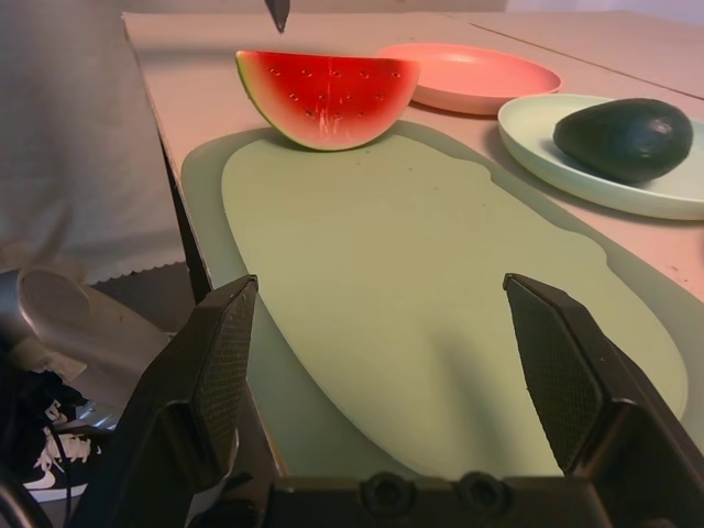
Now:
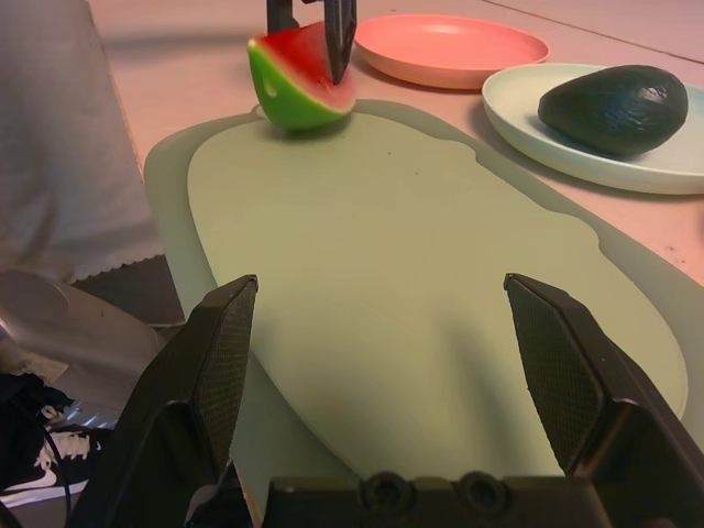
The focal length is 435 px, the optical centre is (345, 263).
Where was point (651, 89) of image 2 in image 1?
[657, 121]
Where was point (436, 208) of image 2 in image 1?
[454, 222]
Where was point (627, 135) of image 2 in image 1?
[635, 162]
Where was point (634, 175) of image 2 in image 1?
[641, 199]
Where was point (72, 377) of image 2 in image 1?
[89, 377]
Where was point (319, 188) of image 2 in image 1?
[345, 199]
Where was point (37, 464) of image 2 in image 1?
[38, 465]
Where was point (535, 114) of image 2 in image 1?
[549, 140]
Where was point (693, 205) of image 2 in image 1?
[696, 230]
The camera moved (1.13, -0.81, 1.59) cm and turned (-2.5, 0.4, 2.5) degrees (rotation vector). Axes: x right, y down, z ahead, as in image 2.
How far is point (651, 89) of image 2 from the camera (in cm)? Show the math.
Same point in image 1: (657, 121)
Lens distortion: small
With the camera's turn undone = (657, 121) rotated by (2.5, -0.4, -2.5) degrees = (650, 87)
Shift in y = 87 - 89 = -2 px, too small to triangulate
Depth ≈ 25.3 cm
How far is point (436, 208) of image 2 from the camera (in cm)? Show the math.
Same point in image 1: (454, 222)
Lens distortion: small
With the camera's turn undone = (454, 222) rotated by (2.5, -0.4, -2.5) degrees = (449, 198)
Shift in x = 449 - 436 = 13 px
Pixels from centre = 449 - 345 = 104 px
Depth = (focal length · move right - pixels from centre · move ahead) / shift = (435 · 1.13 - 104 · 1.59) / 13 = (491.55 - 165.36) / 13 = 326.19 / 13 = 25.1 cm
